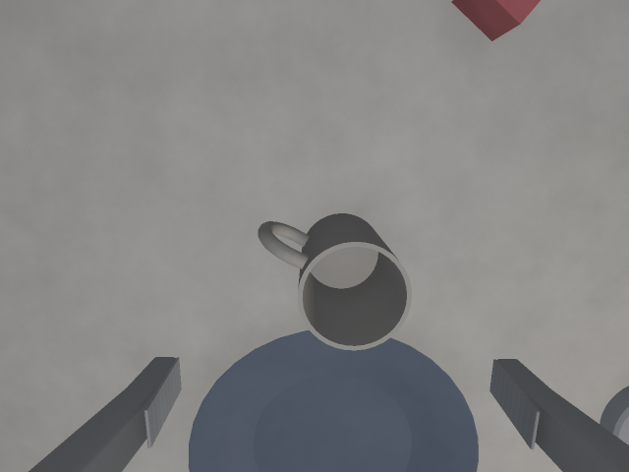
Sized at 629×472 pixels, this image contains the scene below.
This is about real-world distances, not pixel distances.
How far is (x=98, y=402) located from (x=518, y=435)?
40.0 centimetres

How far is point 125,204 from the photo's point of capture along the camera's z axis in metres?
0.339

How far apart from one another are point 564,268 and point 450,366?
13.2 cm

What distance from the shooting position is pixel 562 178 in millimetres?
338

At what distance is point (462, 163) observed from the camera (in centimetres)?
33.5

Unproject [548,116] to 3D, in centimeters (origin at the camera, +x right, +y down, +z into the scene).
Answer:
(19.0, -9.7, 32.7)

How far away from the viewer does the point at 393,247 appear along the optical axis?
13.73 inches

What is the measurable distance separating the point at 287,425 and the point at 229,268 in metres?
0.159

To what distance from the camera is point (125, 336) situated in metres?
0.364

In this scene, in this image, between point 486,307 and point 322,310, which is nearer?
point 322,310

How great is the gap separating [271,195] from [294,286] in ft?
0.271

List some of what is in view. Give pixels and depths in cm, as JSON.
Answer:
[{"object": "mug", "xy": [344, 280], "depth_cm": 35.0}, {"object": "plate", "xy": [333, 412], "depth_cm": 37.7}]

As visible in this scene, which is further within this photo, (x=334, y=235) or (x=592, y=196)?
(x=592, y=196)

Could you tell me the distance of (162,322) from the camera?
361 millimetres

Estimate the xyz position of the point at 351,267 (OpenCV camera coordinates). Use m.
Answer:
(0.032, 0.028, 0.348)

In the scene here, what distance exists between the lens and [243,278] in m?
0.354

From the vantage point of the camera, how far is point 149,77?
319 mm

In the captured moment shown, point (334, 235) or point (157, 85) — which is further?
point (157, 85)
